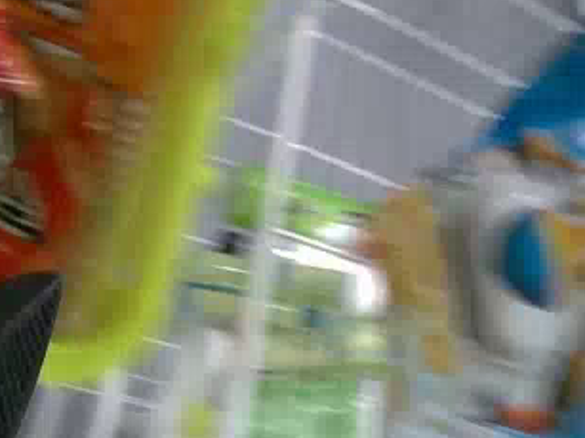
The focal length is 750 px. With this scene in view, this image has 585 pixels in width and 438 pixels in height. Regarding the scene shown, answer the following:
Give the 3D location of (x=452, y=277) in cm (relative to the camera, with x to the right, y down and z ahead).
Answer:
(9.0, 3.2, 42.4)

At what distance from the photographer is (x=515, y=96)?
0.46 m

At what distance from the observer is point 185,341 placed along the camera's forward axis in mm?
687

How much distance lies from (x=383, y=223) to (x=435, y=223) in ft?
0.15

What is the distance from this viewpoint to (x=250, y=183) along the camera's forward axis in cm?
73.4

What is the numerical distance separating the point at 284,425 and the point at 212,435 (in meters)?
0.06

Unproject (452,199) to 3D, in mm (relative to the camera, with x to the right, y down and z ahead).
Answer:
(95, -12, 441)

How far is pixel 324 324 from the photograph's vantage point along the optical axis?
0.70 meters

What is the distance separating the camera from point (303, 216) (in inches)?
29.13

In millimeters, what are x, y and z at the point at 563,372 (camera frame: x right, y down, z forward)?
(131, 74, 366)

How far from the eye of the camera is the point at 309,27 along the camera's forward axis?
530 millimetres

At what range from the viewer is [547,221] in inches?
15.38

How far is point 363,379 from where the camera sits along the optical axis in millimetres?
716

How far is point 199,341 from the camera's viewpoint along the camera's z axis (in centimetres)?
67.9

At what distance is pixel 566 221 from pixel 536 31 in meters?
1.63
